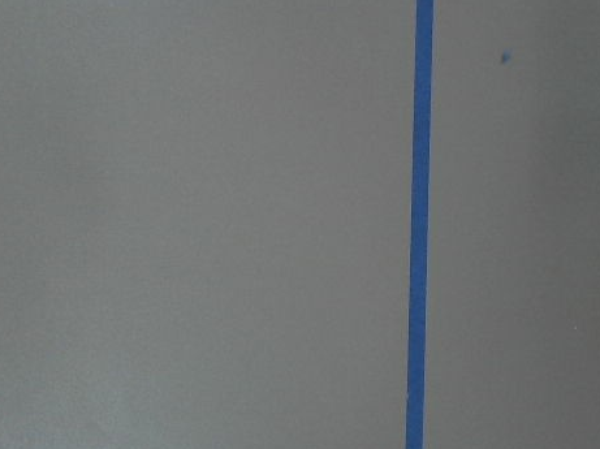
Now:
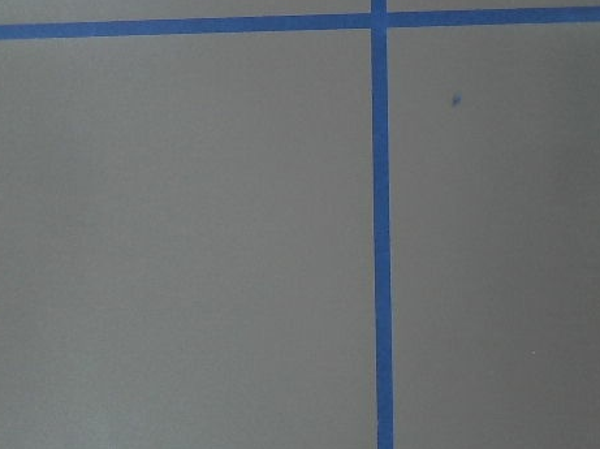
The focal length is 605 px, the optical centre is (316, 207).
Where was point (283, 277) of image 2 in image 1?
[312, 240]
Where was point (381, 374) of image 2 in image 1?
[413, 345]
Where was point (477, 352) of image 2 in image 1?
[515, 325]
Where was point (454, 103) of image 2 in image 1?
[503, 60]
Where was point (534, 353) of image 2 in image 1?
[575, 328]
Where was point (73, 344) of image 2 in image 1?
[87, 303]
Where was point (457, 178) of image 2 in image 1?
[502, 141]
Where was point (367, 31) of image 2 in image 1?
out of view
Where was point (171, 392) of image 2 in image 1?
[190, 357]
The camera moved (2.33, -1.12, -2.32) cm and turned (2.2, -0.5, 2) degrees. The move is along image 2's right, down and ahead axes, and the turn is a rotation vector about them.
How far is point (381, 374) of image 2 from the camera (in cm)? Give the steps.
Same point in image 1: (413, 345)
Lens distortion: small
Corrected for the turn = (413, 345) rotated by (-2.2, 0.5, -2) degrees = (425, 366)
Shift in x = 425 − 381 = 44 px
Pixels from centre = 425 − 316 = 109 px
Depth = (focal length × move right − pixels from centre × move ahead) ÷ shift = (605 × 2.33 − 109 × (-2.32)) ÷ 44 = (1409.65 − (-252.88)) ÷ 44 = 1662.53 ÷ 44 = 37.8 cm
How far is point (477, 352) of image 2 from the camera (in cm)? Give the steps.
Same point in image 1: (515, 325)
Lens distortion: small
Corrected for the turn = (515, 325) rotated by (-2.2, 0.5, -2) degrees = (527, 342)
Shift in x = 527 − 477 = 50 px
Pixels from centre = 527 − 316 = 211 px
Depth = (focal length × move right − pixels from centre × move ahead) ÷ shift = (605 × 2.33 − 211 × (-2.32)) ÷ 50 = (1409.65 − (-489.52)) ÷ 50 = 1899.17 ÷ 50 = 38.0 cm
